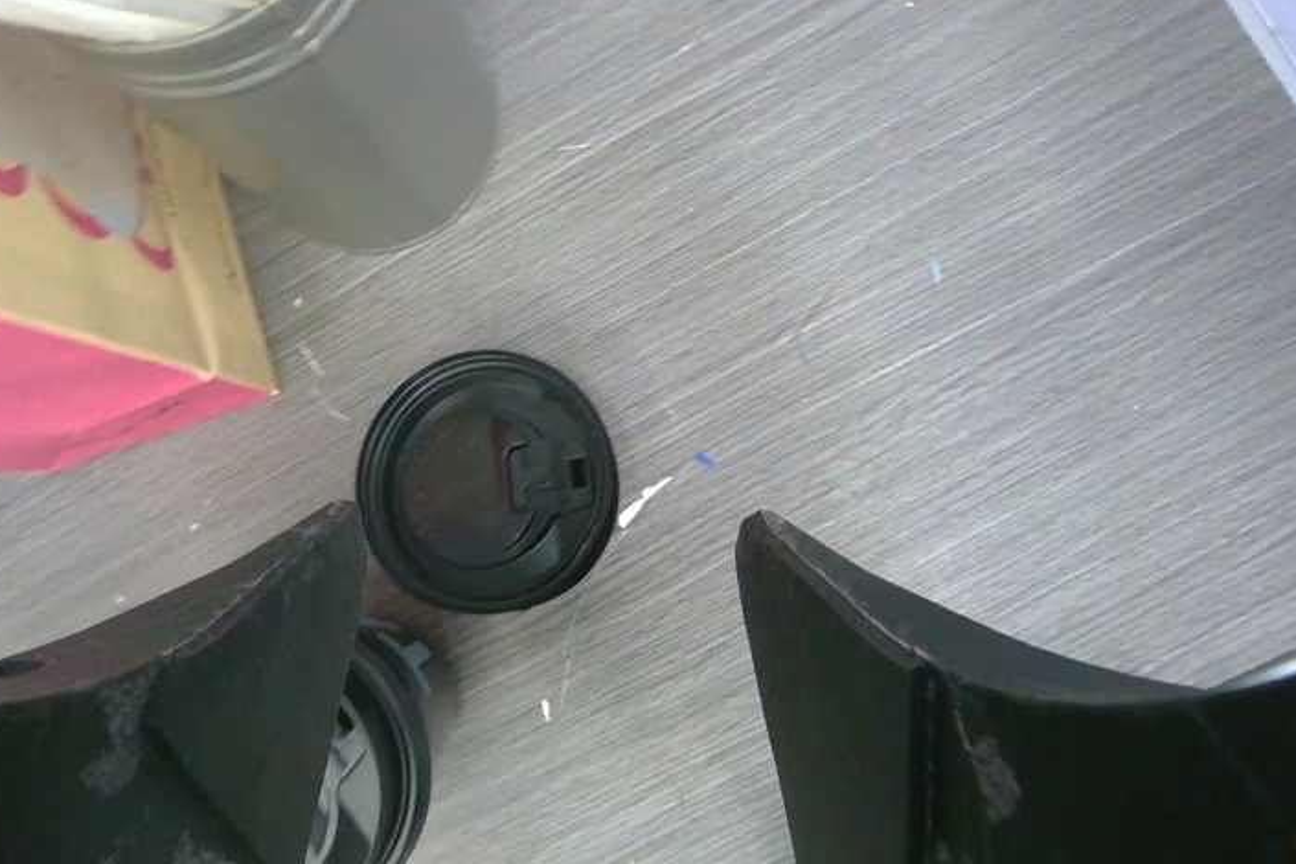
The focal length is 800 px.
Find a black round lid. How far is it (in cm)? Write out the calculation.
Pixel: (486, 458)
Opposite edges: (357, 481), (616, 481)
Size in pixels = 616 - 357 = 259 px
True size ≈ 9.3 cm
Distance = focal length · true size / size in pixels = 800 · 9.3 / 259 = 28.7 cm
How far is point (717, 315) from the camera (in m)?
0.31
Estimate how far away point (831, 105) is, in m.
0.31
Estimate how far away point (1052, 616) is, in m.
0.29
